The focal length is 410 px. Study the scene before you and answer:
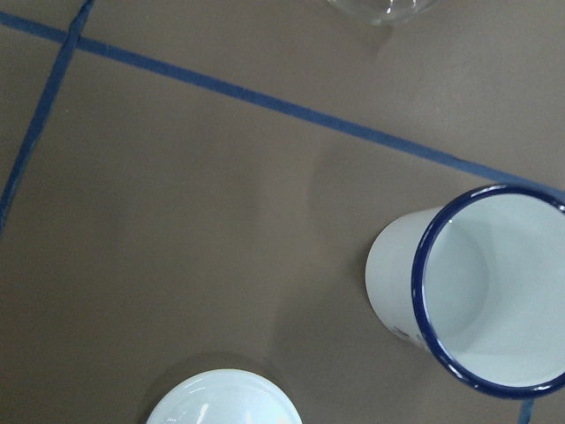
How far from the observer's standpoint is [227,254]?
0.284 meters

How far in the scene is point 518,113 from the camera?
1.056ft

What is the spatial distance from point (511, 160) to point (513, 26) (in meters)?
0.111

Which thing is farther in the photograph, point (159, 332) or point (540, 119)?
point (540, 119)

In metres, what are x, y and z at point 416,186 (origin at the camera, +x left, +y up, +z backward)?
(-0.099, 0.021, -0.306)

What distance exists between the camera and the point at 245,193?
28.9 centimetres

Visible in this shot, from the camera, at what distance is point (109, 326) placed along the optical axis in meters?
0.270

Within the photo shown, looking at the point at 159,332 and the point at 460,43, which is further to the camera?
the point at 460,43

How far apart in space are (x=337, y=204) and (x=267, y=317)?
0.308 feet

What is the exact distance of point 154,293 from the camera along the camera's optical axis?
0.276 m

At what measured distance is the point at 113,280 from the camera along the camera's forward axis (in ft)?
0.897

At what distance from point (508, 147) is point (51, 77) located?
337mm

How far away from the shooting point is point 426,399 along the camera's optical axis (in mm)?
291

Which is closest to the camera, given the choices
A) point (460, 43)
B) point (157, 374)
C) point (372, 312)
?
point (157, 374)

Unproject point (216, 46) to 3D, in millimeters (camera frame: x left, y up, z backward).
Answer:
(48, 121, -296)

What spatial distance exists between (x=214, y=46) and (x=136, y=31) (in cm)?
5.5

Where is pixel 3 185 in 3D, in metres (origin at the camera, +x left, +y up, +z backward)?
(0.183, 0.019, -0.268)

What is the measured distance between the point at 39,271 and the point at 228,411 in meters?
0.153

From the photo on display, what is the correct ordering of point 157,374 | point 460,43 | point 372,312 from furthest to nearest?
point 460,43 > point 372,312 > point 157,374

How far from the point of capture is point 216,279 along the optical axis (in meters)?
0.282

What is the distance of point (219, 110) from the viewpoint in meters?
0.292

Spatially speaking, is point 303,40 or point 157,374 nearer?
point 157,374

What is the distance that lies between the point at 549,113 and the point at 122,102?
0.326m
